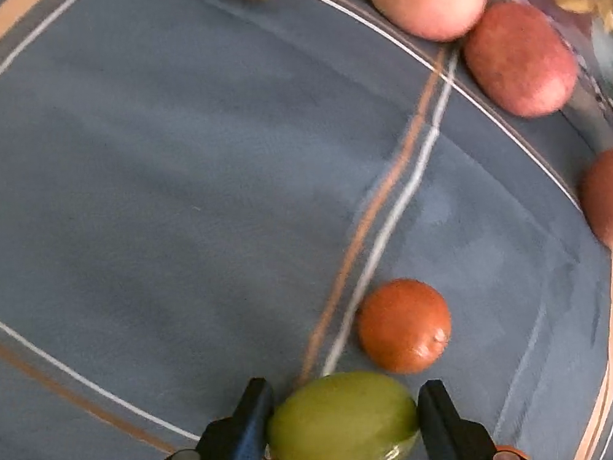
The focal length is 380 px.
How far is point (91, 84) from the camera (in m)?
0.116
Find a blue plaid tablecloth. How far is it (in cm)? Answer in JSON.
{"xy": [120, 194], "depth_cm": 11.9}
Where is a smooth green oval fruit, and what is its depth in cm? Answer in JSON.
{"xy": [343, 435], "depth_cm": 9.9}
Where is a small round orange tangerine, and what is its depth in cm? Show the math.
Pixel: (404, 326)
Edges: (369, 360), (438, 291)
Apparent size = √((438 − 369)² + (360 − 291)²) = 98 px
Physical size ≈ 3.6 cm
Depth = focal length × physical size ÷ apparent size = 380 × 3.6 ÷ 98 = 14.0 cm
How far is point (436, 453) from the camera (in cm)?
9.3
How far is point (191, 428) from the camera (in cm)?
12.0
